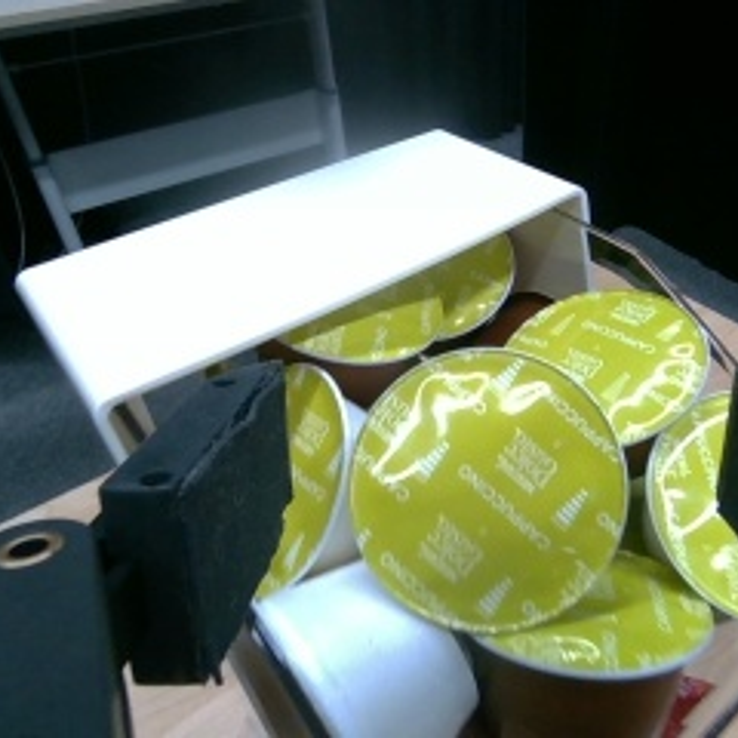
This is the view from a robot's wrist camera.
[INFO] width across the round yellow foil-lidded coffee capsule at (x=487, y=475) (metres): 0.052
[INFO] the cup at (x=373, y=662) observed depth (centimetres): 11.8
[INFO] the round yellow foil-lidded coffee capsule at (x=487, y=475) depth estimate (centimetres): 12.6
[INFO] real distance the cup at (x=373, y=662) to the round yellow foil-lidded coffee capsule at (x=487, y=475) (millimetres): 39
